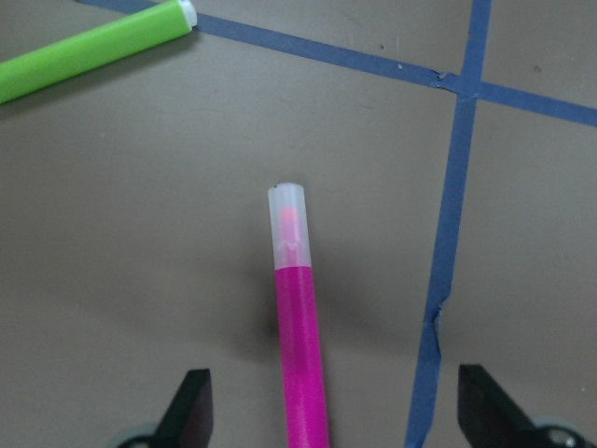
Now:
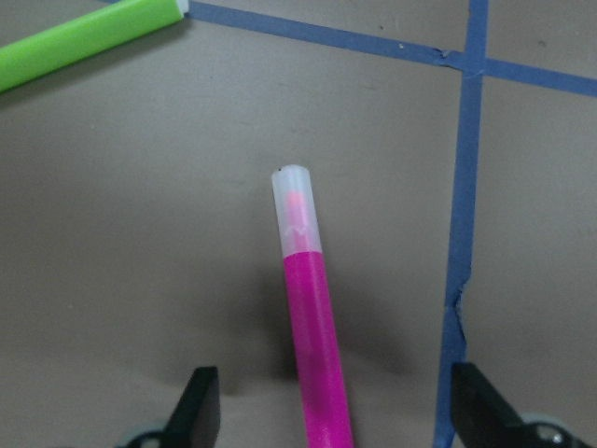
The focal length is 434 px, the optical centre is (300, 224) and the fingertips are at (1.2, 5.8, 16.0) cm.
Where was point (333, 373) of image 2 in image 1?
[315, 380]
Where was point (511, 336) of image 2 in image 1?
[484, 352]
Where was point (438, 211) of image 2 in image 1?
[424, 231]
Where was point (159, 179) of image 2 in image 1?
[163, 189]
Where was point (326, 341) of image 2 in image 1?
[310, 350]
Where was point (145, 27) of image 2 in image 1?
[154, 39]
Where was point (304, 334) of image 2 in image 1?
[290, 342]
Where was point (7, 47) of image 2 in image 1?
[22, 56]
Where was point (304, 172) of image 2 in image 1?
[299, 190]
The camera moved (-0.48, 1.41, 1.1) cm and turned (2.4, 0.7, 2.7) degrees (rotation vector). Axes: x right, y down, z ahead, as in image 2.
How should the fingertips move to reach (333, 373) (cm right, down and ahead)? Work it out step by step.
Match in image 1: (315, 380)
Lens distortion: small
Corrected for the turn = (315, 380) rotated by (-2.4, -0.7, -2.7) degrees = (318, 400)
Disparity in y = 400 - 373 = 27 px
Pixels from centre = 400 - 224 = 176 px
Depth = (focal length * move down - pixels from centre * move ahead) / disparity = (434 * 1.41 - 176 * 1.1) / 27 = (611.94 - 193.6) / 27 = 418.34 / 27 = 15.5 cm
Right of the camera = (x - centre x) * depth / focal length = (333 - 300) * 15.5 / 434 = 1.2 cm
Down from the camera = (y - centre y) * depth / focal length = (373 - 224) * 15.5 / 434 = 5.3 cm
From the fingertips = (right, down, depth) - fingertips = (1.2, 5.3, 15.5) - (1.2, 5.8, 16.0) = (0.0, -0.5, -0.5) cm
Would the fingertips close on that exact spot? yes
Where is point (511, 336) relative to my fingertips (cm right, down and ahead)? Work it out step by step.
Match in image 1: (484, 352)
Lens distortion: small
Corrected for the turn = (484, 352) rotated by (-2.4, -0.7, -2.7) degrees = (486, 362)
Disparity in y = 362 - 336 = 26 px
Pixels from centre = 362 - 224 = 138 px
Depth = (focal length * move down - pixels from centre * move ahead) / disparity = (434 * 1.41 - 138 * 1.1) / 26 = (611.94 - 151.8) / 26 = 460.14 / 26 = 17.7 cm
Right of the camera = (x - centre x) * depth / focal length = (511 - 300) * 17.7 / 434 = 8.6 cm
Down from the camera = (y - centre y) * depth / focal length = (336 - 224) * 17.7 / 434 = 4.6 cm
From the fingertips = (right, down, depth) - fingertips = (8.6, 4.6, 17.7) - (1.2, 5.8, 16.0) = (7.4, -1.2, 1.7) cm
Would the fingertips close on that exact spot? no
